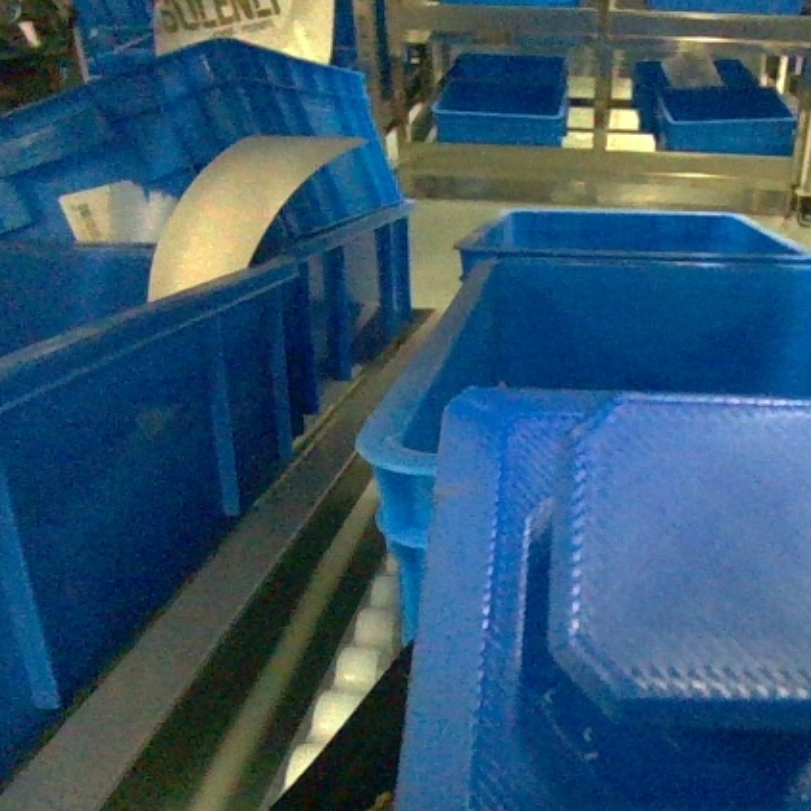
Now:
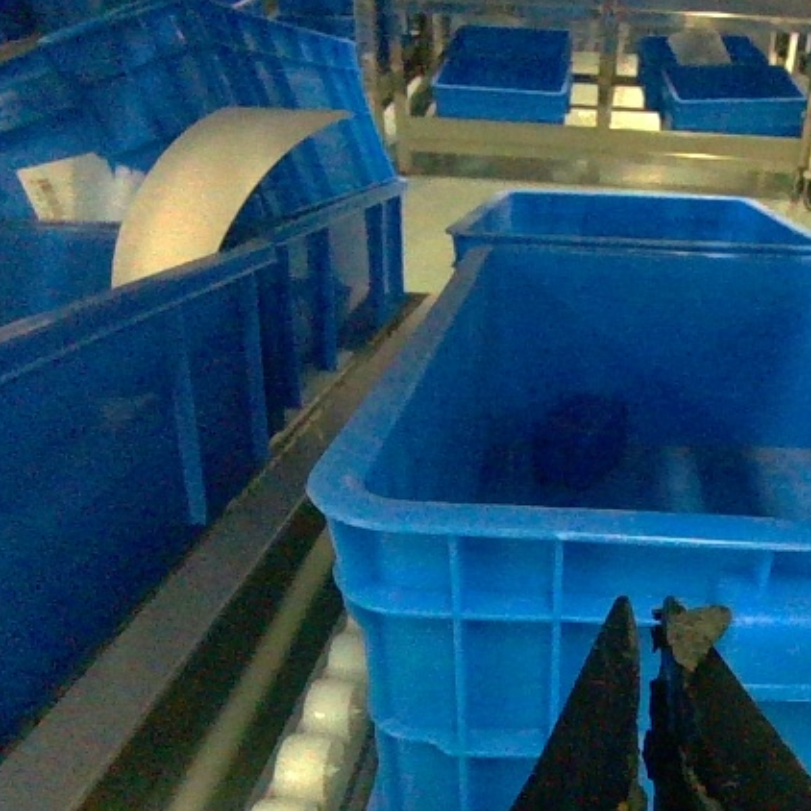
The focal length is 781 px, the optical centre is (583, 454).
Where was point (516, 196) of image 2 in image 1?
[516, 215]
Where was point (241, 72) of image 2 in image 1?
[263, 104]
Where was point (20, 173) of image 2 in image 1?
[61, 200]
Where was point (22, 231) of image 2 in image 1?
[63, 252]
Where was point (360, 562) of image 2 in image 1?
[400, 506]
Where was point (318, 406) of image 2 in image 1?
[333, 414]
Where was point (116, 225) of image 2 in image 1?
[151, 245]
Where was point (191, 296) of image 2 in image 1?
[226, 306]
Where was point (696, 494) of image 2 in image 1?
hidden
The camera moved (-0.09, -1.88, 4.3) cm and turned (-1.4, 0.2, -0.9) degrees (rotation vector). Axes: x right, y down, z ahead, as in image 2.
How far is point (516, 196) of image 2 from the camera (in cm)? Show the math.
Match in image 1: (516, 215)
Lens distortion: small
Without the rotation = (516, 215) rotated by (1.4, -0.2, 0.9) degrees = (517, 193)
Shift in y = 193 − 196 = -3 px, too small to triangulate
Estimated depth ≈ 98.6 cm
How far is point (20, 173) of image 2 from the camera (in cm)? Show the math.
Match in image 1: (61, 200)
Lens distortion: small
Without the rotation = (61, 200) rotated by (1.4, -0.2, 0.9) degrees = (57, 170)
Shift in x = 57 − 20 = 37 px
Pixels from centre = 57 − 583 = -526 px
Depth = (focal length × move right − pixels from centre × move ahead) / shift = (781 × (-0.09) − (-526) × 4.3) / 37 = (-70.29 − (-2261.8)) / 37 = 2191.51 / 37 = 59.2 cm
